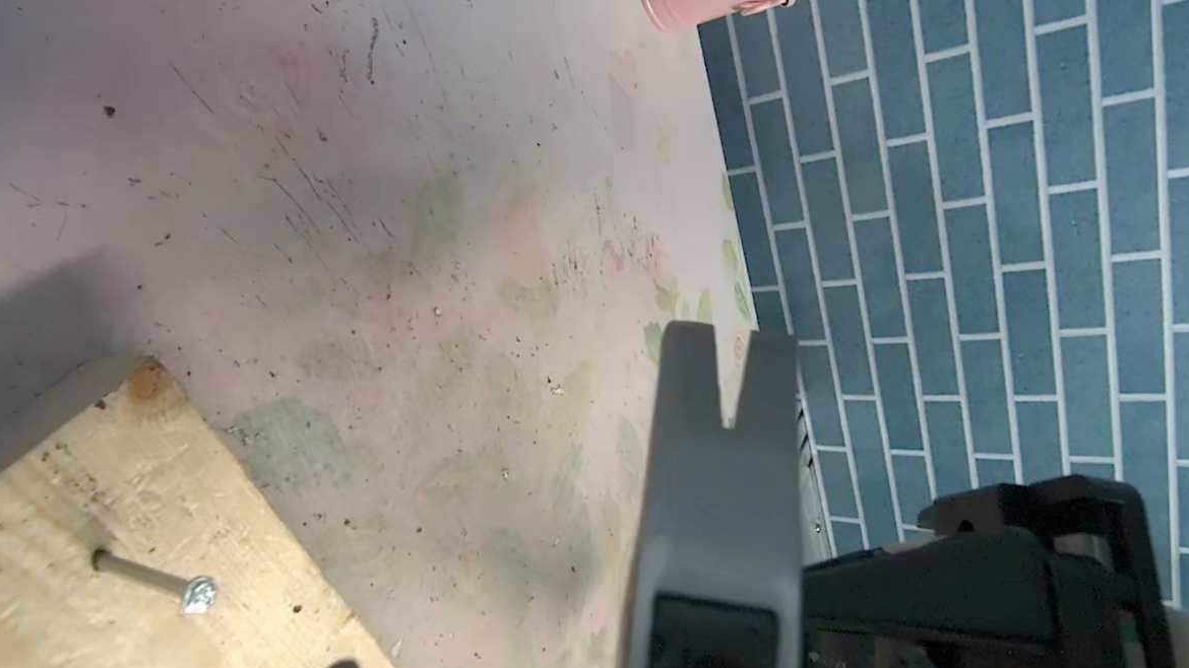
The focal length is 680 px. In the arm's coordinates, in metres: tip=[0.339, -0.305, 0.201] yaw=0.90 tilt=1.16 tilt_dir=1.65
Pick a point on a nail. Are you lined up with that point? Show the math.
Nail: pixel (150, 575)
Going straight down, the gripper lands at: (126, 569)
Error right in the picture ≈ 0.005 m
Error up in the picture ≈ -0.002 m
Picture right, in the arm's axes = (cos(yaw), sin(yaw)) = (cos(0.90), sin(0.90)) = (0.622, 0.783)
Picture up, in the arm's axes = (-sin(yaw), cos(yaw)) = (-0.783, 0.622)
Move = error right · picture right + error up · picture up = 0.005 · (0.622, 0.783) + (-0.002) · (-0.783, 0.622) = (0.005, 0.003) m
New position = tip + move = (0.339, -0.305) + (0.005, 0.003) = (0.344, -0.302) m
Distance to move = √(0.005² + 0.003²) = 0.006 m
Lined up (within 0.02 m)? 0.006 < 0.02, so yes
